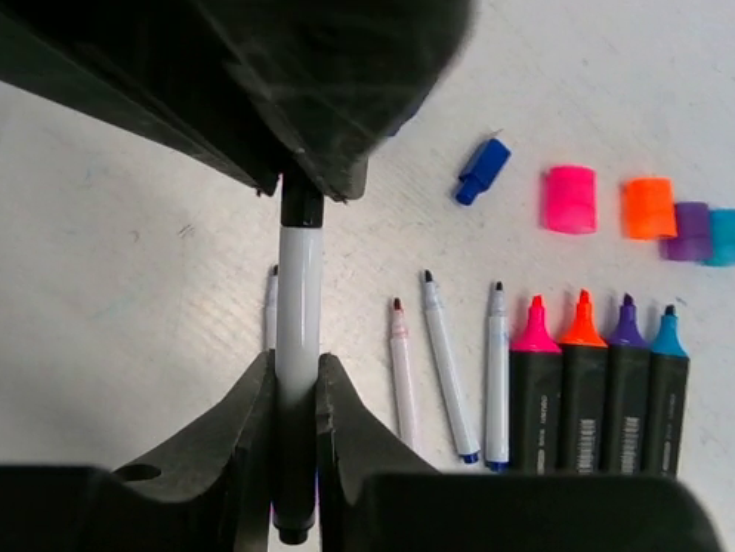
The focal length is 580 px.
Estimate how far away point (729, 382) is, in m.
0.330
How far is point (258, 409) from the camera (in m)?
0.107
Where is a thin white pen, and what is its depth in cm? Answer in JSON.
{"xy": [497, 332], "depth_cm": 26.8}
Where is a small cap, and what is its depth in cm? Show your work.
Position in the image: (570, 184)
Edge pixels: (570, 166), (570, 233)
Apparent size = 233 - 166 = 67 px
Real size: about 3.3 cm
Depth = focal length * real size / apparent size = 580 * 3.3 / 67 = 28.6 cm
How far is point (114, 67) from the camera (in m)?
0.062
